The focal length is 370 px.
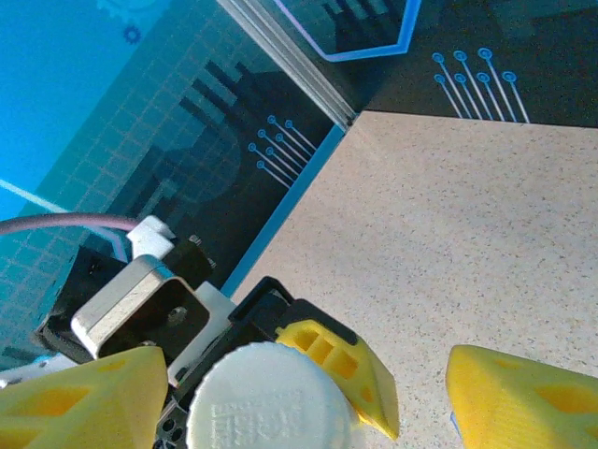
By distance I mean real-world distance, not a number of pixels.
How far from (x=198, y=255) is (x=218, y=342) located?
5.3cm

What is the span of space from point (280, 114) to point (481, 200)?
46.8 centimetres

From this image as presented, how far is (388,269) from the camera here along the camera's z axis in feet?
1.77

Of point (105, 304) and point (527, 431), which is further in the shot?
point (105, 304)

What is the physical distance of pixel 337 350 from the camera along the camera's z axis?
16.3 cm

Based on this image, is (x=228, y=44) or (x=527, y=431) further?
(x=228, y=44)

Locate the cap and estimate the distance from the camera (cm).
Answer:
(266,407), 9.5 cm

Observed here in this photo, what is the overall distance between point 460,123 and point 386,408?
0.55m

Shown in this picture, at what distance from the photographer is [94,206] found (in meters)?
0.67

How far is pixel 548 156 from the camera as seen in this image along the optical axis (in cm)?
45.8

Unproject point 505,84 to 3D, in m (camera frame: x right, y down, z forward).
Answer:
(0.266, -0.186, 0.469)

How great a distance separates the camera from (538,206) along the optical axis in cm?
43.6

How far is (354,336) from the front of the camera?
0.16 m

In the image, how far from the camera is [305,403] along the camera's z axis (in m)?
0.09

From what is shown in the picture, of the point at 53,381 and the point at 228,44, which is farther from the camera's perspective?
the point at 228,44

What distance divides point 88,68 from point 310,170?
465 mm

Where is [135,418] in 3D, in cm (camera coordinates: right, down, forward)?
(-3.5, 4.0, 7.7)

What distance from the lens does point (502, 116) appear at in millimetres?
525
